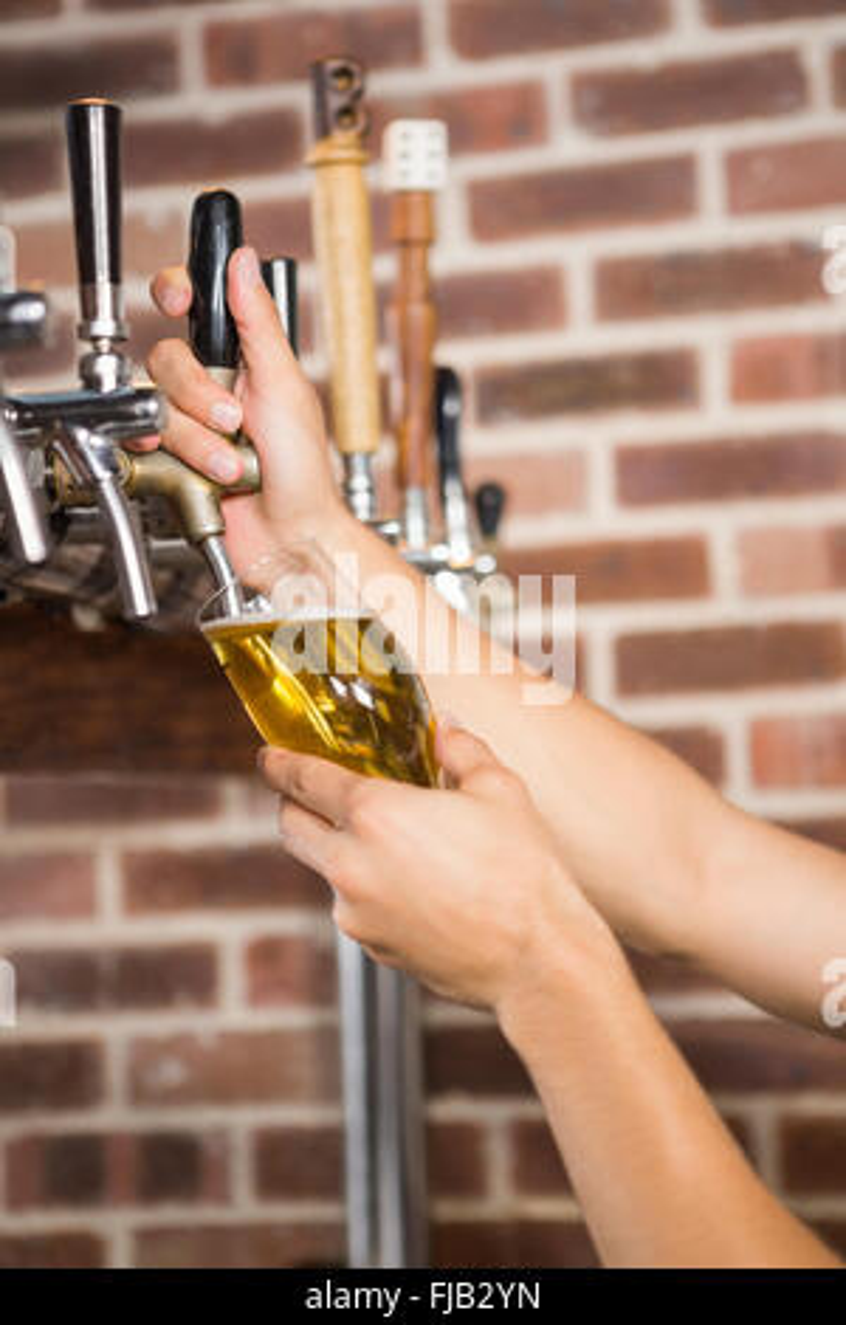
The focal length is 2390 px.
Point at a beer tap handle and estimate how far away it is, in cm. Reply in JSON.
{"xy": [348, 272], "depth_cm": 161.0}
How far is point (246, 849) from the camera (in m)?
2.111
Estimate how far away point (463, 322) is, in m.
2.079
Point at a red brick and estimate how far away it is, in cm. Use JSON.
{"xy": [689, 94], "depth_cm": 204.1}
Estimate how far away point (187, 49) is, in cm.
212.5
